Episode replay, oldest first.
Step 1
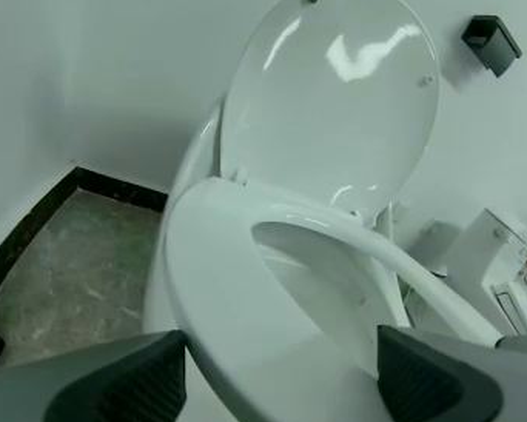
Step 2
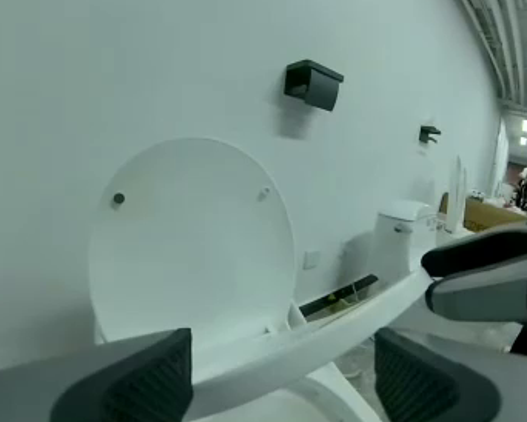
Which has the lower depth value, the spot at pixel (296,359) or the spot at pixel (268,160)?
spot at pixel (296,359)
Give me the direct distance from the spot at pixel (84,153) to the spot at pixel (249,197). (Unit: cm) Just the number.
43.0
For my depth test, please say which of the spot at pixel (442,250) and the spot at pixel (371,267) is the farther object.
spot at pixel (371,267)
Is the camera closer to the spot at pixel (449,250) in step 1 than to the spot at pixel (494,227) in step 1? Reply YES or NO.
NO
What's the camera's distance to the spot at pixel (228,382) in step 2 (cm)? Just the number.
7.2
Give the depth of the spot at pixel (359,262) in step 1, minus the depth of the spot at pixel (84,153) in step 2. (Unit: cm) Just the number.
-12.5
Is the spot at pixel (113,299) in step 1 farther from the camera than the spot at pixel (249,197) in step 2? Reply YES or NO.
YES
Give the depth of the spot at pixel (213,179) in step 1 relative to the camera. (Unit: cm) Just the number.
35.4
